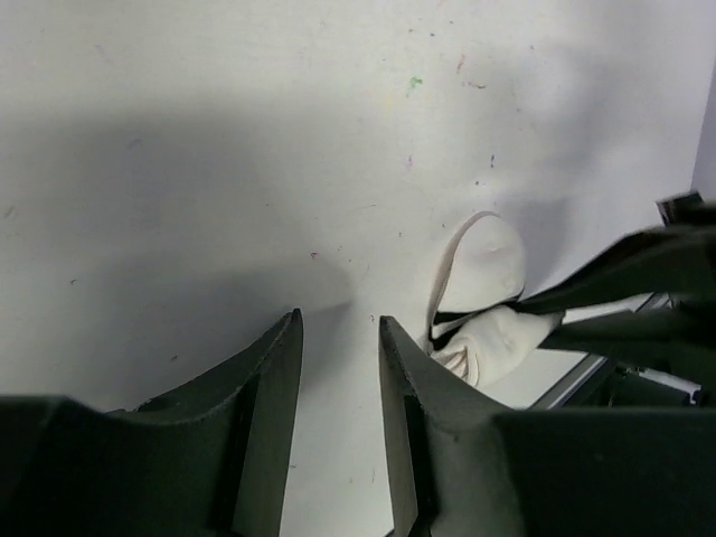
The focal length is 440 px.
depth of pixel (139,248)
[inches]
4.5 inches
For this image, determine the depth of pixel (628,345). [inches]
7.6 inches
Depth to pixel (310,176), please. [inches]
5.7 inches
